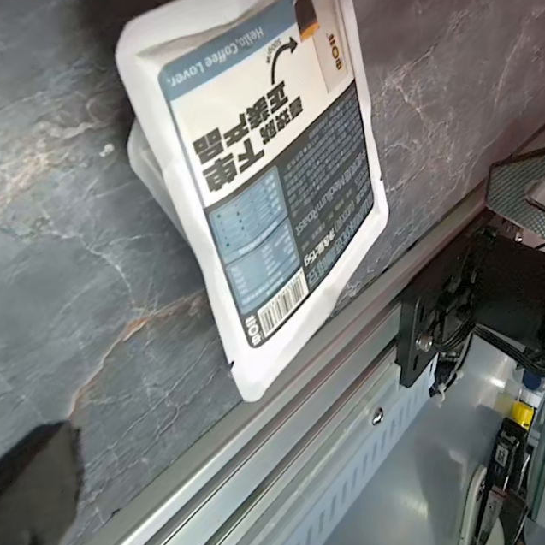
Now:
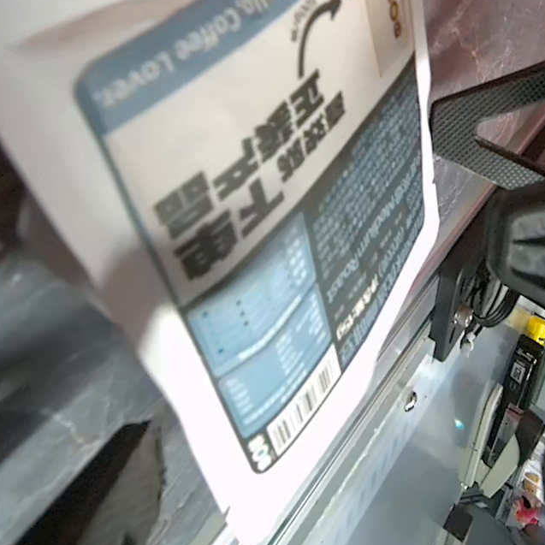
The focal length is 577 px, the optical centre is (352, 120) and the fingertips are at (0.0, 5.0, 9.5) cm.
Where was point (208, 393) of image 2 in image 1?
[220, 272]
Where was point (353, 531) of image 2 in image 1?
[333, 534]
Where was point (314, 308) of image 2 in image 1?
[286, 235]
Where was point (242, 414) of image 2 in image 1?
[241, 295]
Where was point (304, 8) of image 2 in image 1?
[273, 45]
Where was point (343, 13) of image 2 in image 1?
[299, 50]
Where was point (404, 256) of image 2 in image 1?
[356, 224]
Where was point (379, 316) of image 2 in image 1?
[336, 262]
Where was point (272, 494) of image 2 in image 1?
[266, 369]
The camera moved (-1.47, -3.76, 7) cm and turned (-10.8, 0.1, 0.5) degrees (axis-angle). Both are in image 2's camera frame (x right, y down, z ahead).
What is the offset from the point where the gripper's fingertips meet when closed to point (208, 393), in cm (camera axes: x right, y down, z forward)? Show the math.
Match in image 1: (220, 272)
Lens distortion: small
Without the rotation = (220, 272) rotated by (10.8, -0.1, -0.5) degrees = (224, 161)
Parallax in y = 161 - 393 = -232 px
Pixels from centre = 161 - 120 = 41 px
Depth = (focal length * move down - pixels from centre * move ahead) / parallax = (577 * (-3.76) - 41 * 7) / (-232) = (-2169.52 - 287) / (-232) = -2456.52 / (-232) = 10.6 cm
Right of the camera: about -2.7 cm
Down from the camera: about 4.7 cm
From the fingertips = (right, down, depth) - fingertips = (-2.7, 4.7, 10.6) - (0.0, 5.0, 9.5) = (-2.7, -0.3, 1.1) cm
Between the fingers? maybe
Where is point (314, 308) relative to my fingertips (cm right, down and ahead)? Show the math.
Match in image 1: (286, 235)
Lens distortion: small
Without the rotation = (286, 235) rotated by (10.8, -0.1, -0.5) degrees = (287, 125)
Parallax in y = 125 - 308 = -183 px
Pixels from centre = 125 - 120 = 5 px
Depth = (focal length * move down - pixels from centre * move ahead) / parallax = (577 * (-3.76) - 5 * 7) / (-183) = (-2169.52 - 35) / (-183) = -2204.52 / (-183) = 12.0 cm
Right of the camera: about -0.8 cm
Down from the camera: about 3.7 cm
From the fingertips = (right, down, depth) - fingertips = (-0.8, 3.7, 12.0) - (0.0, 5.0, 9.5) = (-0.8, -1.3, 2.5) cm
Between the fingers? no
